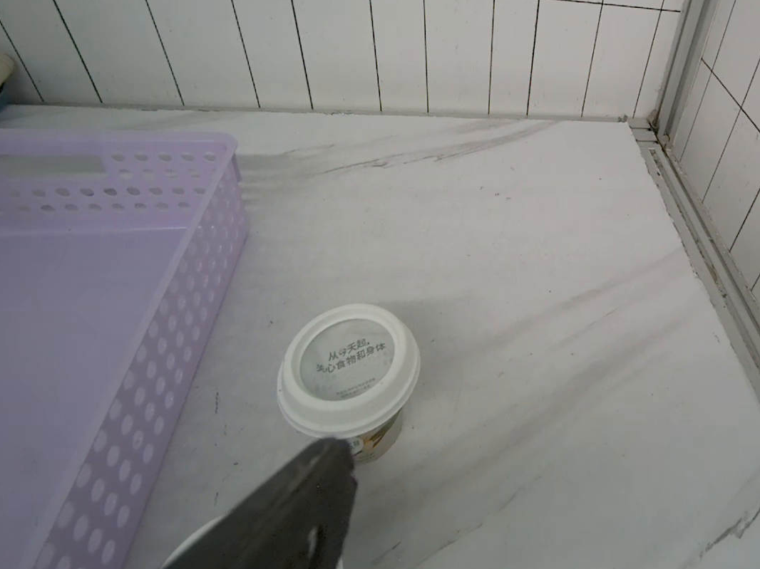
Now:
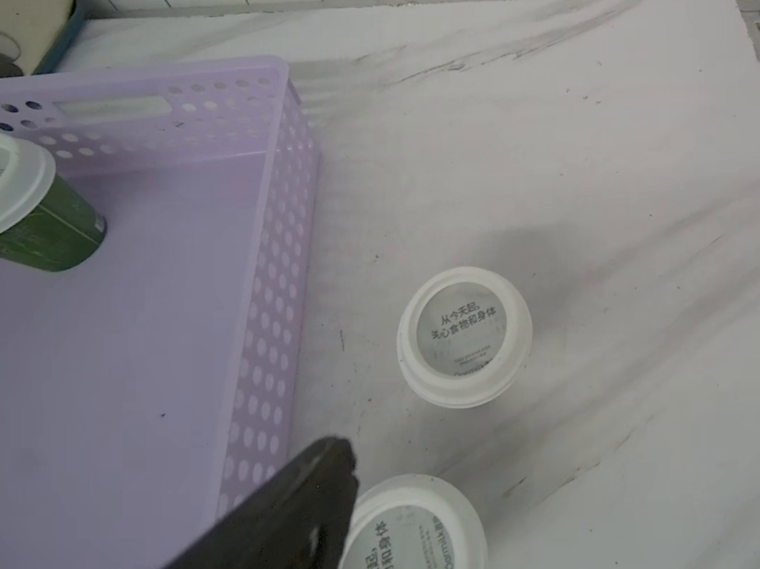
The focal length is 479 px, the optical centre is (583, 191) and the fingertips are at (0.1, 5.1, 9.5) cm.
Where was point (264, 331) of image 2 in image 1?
[146, 381]
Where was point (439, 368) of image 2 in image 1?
[319, 396]
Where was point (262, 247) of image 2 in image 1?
[168, 296]
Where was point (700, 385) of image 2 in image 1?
[590, 444]
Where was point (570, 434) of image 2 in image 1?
[453, 494]
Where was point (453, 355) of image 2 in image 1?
[335, 388]
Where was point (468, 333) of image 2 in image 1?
[355, 367]
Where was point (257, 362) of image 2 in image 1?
[131, 411]
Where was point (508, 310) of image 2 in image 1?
[397, 345]
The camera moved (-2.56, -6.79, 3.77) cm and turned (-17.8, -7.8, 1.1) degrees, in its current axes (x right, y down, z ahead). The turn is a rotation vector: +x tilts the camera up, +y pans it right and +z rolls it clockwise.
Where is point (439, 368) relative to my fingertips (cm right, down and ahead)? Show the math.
In image 1: (319, 396)
Lens distortion: small
With the camera's turn undone = (319, 396) rotated by (17.8, 7.8, -1.1) degrees = (417, 233)
Disparity in y = 233 − 368 = -135 px
Pixels from centre = 233 − 191 = 42 px
Depth = (focal length × move down − pixels from centre × move ahead) / disparity = (479 × (-6.79) − 42 × 3.77) / (-135) = (-3252.41 − 158.34) / (-135) = -3410.75 / (-135) = 25.3 cm
Right of the camera ≈ -7.6 cm
Down from the camera ≈ 8.7 cm
Offset = (right, down, depth) − fingertips = (-7.6, 8.7, 25.3) − (0.1, 5.1, 9.5) = (-7.7, 3.6, 15.8) cm
Between the fingers? no
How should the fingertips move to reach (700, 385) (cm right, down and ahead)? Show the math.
In image 1: (590, 444)
Lens distortion: small
With the camera's turn undone = (590, 444) rotated by (17.8, 7.8, -1.1) degrees = (655, 277)
Disparity in y = 277 − 385 = -108 px
Pixels from centre = 277 − 191 = 86 px
Depth = (focal length × move down − pixels from centre × move ahead) / disparity = (479 × (-6.79) − 86 × 3.77) / (-108) = (-3252.41 − 324.22) / (-108) = -3576.63 / (-108) = 33.1 cm
Right of the camera ≈ 8.1 cm
Down from the camera ≈ 12.6 cm
Offset = (right, down, depth) − fingertips = (8.1, 12.6, 33.1) − (0.1, 5.1, 9.5) = (8.0, 7.5, 23.6) cm
Between the fingers? no
